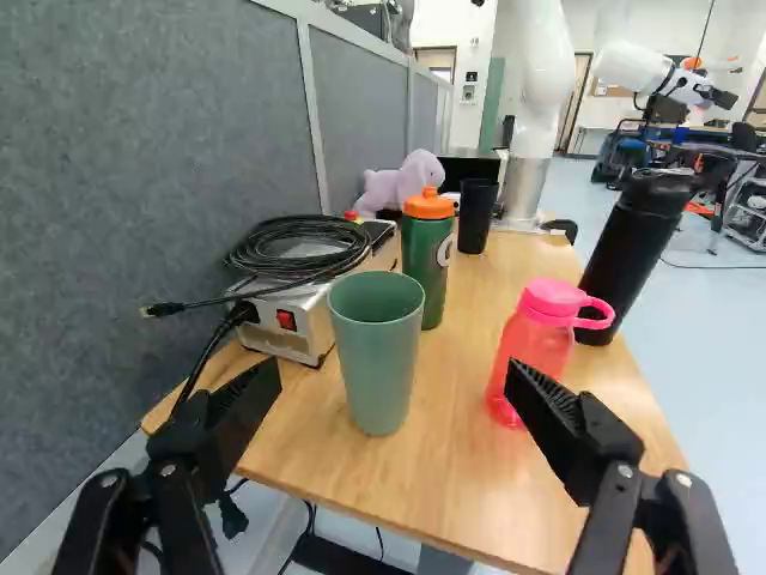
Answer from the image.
Query: Suppose the green cup leans over sideways onto the pink bottle near (532, 347). Which side of the green cup should be propped, left or right, camera's view?
A: right B: left
Result: A
Query: Using the usual image convention with the origin at the top-left corner, which has a smaller row index: the green cup or the orange-capped green bottle near (429, 264)?
A: the orange-capped green bottle B: the green cup
Result: A
Query: If the true camera distance of the green cup were mistakenly recorded as the distance of the orange-capped green bottle near (429, 264), would the recorded value for the orange-capped green bottle near (429, 264) be too high or too low?
A: too low B: too high
Result: A
Query: If this photo were rotated 90 degrees clockwise, would the green cup be below or above the pink bottle near (532, 347)?
A: above B: below
Result: A
